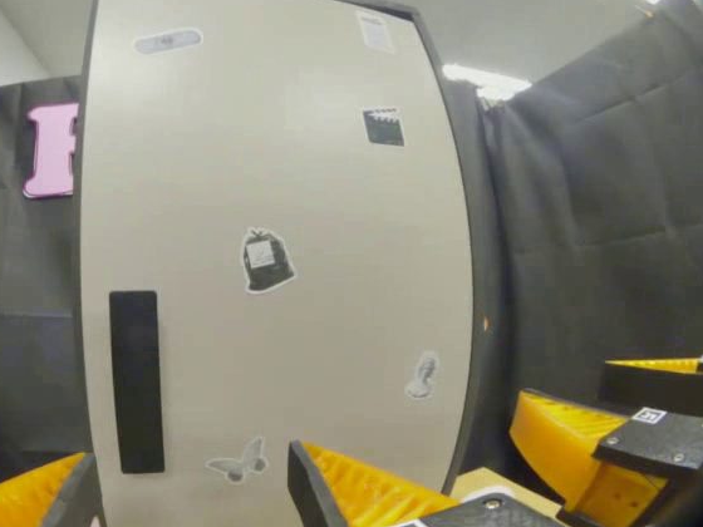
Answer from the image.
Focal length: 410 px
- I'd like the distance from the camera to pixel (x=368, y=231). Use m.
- 0.37 m
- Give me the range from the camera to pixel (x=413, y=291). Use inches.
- 15 in
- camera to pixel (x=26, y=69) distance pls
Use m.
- 1.72 m
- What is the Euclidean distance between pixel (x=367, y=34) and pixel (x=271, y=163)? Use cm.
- 24 cm
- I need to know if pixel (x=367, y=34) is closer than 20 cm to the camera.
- No
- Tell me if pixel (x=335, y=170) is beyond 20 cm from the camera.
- Yes
